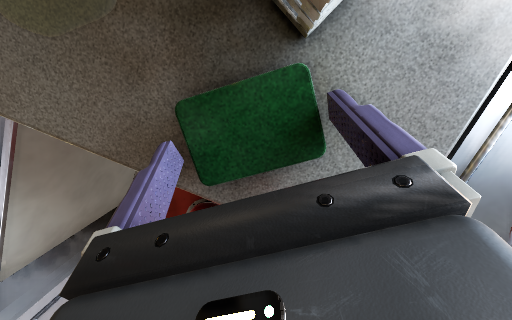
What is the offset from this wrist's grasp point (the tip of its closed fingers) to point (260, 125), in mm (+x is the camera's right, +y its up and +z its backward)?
(8, 2, 6)

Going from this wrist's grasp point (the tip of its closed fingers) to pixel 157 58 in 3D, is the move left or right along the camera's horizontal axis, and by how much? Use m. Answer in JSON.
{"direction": "left", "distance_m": 0.074}

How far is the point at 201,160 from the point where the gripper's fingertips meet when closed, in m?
0.041

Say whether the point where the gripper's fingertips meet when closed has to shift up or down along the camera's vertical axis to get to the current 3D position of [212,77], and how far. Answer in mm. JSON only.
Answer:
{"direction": "up", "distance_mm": 44}

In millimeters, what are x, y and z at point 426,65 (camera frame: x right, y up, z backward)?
(127, 71, -159)

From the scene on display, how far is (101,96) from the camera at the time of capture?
0.585 ft

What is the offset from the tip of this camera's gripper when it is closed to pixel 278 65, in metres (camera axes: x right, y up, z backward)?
(0.022, 0.051, -0.014)

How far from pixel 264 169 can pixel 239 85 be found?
59mm

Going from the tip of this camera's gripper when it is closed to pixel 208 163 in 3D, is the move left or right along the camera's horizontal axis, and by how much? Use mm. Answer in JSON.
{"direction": "left", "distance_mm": 30}

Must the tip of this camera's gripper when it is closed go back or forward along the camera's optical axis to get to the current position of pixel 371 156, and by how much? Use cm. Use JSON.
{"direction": "back", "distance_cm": 5.5}

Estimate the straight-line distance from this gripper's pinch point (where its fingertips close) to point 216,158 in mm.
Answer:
31

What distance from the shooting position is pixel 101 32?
6.56 inches

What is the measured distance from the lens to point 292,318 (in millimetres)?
40

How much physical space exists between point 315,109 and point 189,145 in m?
0.090

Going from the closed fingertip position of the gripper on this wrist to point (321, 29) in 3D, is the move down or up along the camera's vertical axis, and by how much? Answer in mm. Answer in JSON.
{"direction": "up", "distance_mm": 75}

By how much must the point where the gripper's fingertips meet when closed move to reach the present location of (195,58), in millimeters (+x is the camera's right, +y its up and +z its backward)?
(-43, 58, -16)

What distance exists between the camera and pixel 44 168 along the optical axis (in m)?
0.571

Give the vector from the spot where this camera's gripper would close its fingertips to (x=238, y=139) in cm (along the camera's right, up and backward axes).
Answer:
(-0.8, -0.8, 0.3)

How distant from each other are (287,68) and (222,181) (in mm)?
89

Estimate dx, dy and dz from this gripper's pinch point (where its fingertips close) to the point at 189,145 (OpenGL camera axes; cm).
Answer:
(-4.3, -1.1, 0.0)
